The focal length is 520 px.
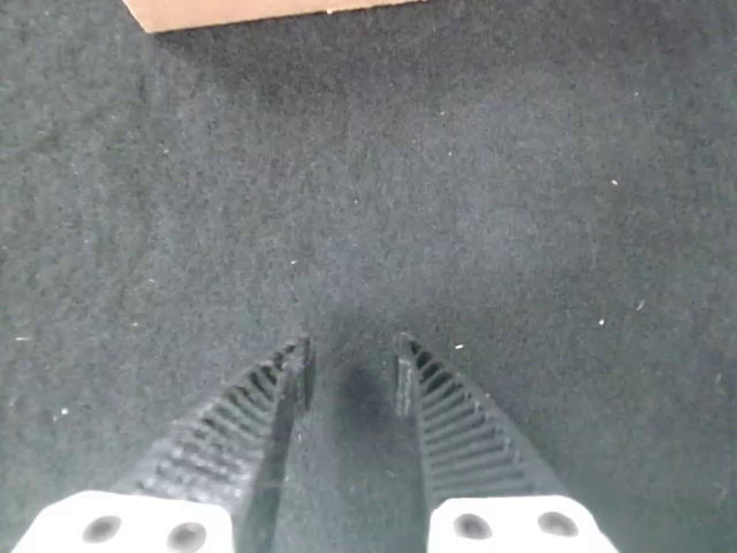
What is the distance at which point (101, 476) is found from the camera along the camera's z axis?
13.6cm

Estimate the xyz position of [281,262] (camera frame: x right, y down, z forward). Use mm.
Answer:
(-22, -2, 141)

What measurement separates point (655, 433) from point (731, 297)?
0.042m

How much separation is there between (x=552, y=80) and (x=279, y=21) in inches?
3.09

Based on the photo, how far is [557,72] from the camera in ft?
0.486

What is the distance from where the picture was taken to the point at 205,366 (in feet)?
0.455

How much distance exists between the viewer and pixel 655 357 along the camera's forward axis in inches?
5.50

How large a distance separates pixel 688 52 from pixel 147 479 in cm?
17.2

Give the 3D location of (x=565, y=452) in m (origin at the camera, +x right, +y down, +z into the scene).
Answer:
(0.053, 0.048, 0.137)

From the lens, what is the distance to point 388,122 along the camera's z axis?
14.5 centimetres

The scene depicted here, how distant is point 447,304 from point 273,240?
0.050 m

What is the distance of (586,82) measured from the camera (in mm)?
148

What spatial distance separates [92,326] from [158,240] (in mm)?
28

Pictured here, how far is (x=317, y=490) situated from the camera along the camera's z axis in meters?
0.136

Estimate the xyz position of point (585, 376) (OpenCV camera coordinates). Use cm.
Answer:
(5.9, 2.8, 13.9)

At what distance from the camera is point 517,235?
143 mm

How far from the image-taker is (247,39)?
147mm
